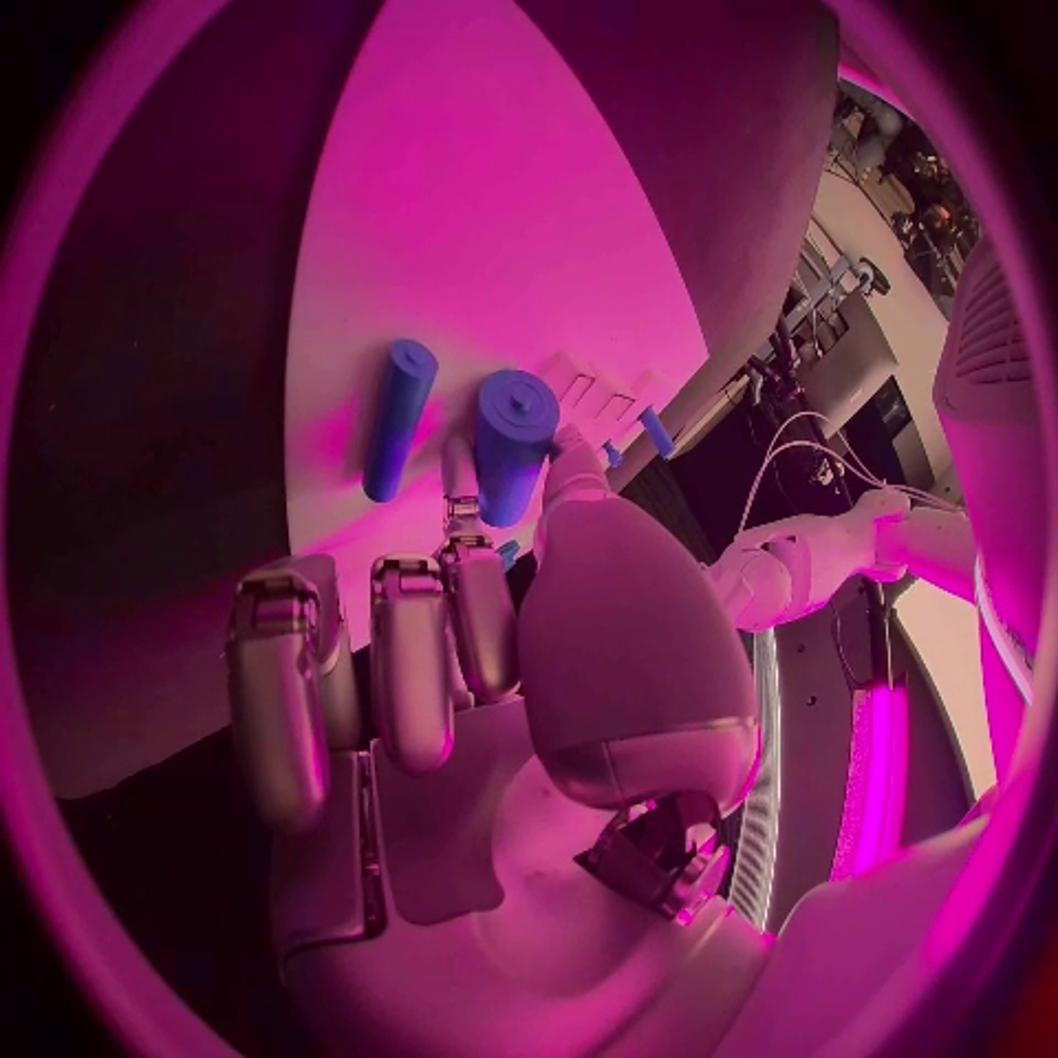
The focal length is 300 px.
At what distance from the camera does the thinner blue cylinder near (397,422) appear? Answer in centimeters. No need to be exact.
8 cm

